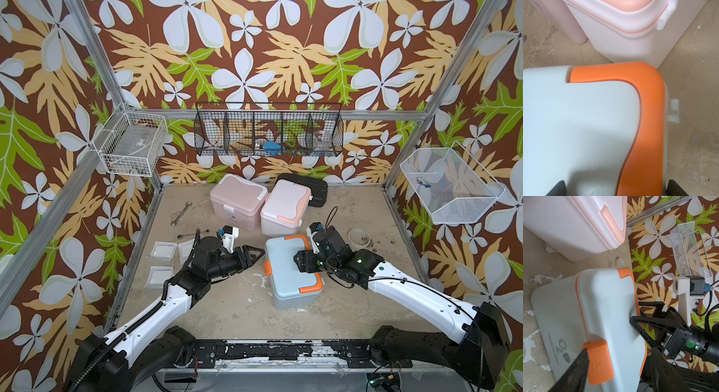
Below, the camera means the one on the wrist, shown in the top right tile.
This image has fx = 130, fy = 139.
Which vertical way does the arm shift, in its camera's picture, to aim straight at the orange handle @ (643, 129)? Up, in its own frame.
I'm aiming for the orange handle @ (643, 129): left or right from here? right
